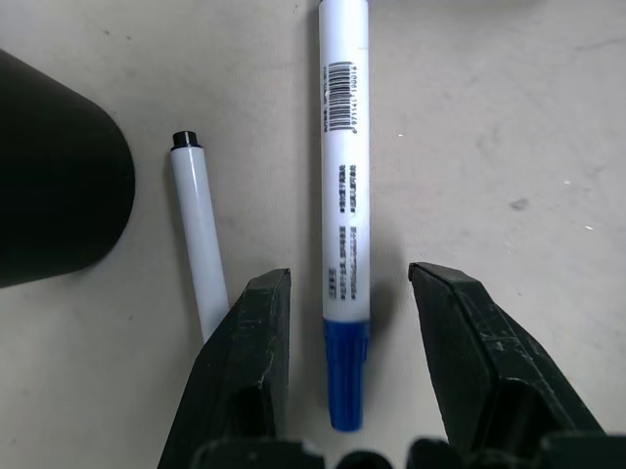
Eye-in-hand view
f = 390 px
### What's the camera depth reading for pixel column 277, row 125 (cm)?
roughly 11.5 cm

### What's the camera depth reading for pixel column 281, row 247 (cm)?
roughly 11.6 cm

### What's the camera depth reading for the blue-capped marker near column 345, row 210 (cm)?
roughly 10.8 cm

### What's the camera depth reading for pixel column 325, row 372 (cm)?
roughly 11.7 cm

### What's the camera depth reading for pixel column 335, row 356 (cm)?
roughly 11.0 cm

